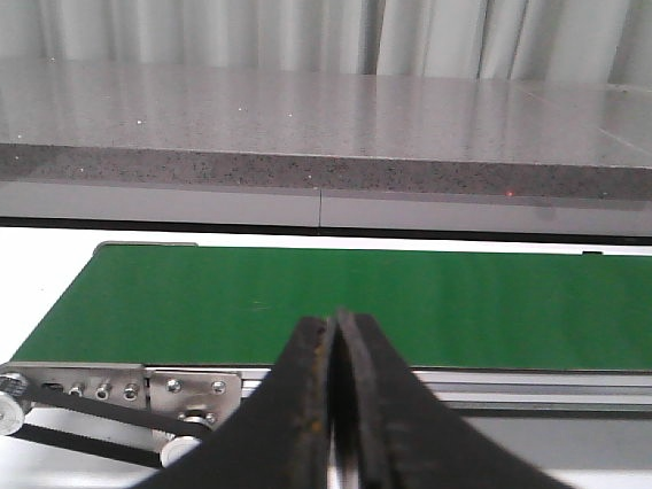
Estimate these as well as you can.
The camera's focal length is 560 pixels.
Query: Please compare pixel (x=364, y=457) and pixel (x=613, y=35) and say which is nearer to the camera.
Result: pixel (x=364, y=457)
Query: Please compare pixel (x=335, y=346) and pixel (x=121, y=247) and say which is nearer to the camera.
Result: pixel (x=335, y=346)
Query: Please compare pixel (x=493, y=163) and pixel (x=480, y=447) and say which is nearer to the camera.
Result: pixel (x=480, y=447)
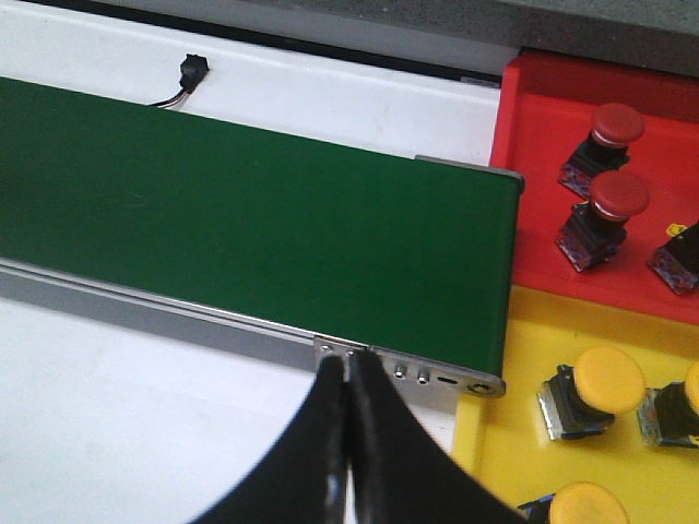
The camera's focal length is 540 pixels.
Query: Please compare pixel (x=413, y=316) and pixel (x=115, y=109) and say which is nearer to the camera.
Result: pixel (x=413, y=316)
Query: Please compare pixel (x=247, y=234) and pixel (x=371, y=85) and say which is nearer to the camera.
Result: pixel (x=247, y=234)
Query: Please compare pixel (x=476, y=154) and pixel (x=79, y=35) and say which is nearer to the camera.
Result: pixel (x=476, y=154)
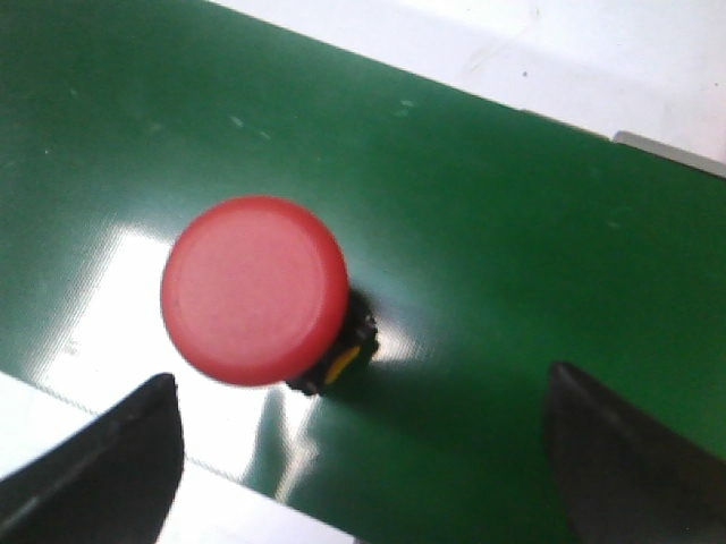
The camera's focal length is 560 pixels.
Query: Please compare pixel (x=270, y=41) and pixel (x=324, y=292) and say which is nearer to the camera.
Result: pixel (x=324, y=292)
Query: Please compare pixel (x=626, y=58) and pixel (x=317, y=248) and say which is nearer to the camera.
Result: pixel (x=317, y=248)
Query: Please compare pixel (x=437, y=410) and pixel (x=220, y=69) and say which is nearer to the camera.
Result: pixel (x=437, y=410)
